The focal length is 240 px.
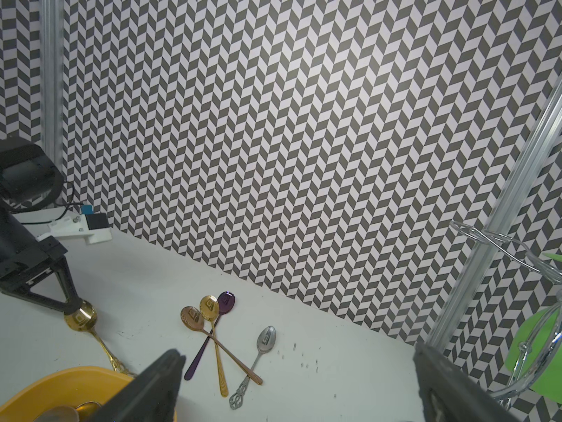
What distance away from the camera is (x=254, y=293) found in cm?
62.5

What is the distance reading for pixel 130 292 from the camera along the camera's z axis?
498mm

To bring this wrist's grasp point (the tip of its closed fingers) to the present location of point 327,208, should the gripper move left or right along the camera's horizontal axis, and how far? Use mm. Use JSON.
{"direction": "right", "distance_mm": 115}

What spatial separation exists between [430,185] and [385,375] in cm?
40.9

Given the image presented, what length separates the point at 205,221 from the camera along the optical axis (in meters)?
0.668

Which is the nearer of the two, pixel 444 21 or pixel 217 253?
pixel 444 21

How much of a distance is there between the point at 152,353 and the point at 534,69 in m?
0.875

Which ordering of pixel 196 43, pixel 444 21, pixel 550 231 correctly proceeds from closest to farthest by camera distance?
pixel 550 231 < pixel 444 21 < pixel 196 43

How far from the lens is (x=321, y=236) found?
2.038ft

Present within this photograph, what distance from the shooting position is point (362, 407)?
0.416 m

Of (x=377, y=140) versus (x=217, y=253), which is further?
(x=217, y=253)

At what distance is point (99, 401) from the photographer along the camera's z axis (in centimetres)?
26.9

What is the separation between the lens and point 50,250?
31.8 cm

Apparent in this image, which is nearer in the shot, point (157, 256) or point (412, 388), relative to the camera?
point (412, 388)

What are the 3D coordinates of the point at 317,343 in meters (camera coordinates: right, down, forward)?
(0.082, 0.280, 0.528)

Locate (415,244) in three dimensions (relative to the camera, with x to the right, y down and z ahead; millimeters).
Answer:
(333, 79, 586)

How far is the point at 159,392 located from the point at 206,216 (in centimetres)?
61.4

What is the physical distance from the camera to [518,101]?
0.497 m

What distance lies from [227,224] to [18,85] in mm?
634

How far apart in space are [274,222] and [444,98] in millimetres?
461

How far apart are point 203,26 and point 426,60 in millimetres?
500

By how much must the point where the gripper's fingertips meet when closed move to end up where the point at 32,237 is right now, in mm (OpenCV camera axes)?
(-339, -21, 222)

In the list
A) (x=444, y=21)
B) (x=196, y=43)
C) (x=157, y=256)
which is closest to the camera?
(x=444, y=21)

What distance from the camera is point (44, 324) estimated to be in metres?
0.376

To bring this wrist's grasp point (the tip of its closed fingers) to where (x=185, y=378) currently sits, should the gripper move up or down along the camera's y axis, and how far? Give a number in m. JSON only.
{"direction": "down", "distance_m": 0.194}

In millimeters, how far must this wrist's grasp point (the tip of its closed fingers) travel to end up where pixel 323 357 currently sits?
476

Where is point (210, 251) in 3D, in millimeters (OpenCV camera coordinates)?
(-205, 111, 685)
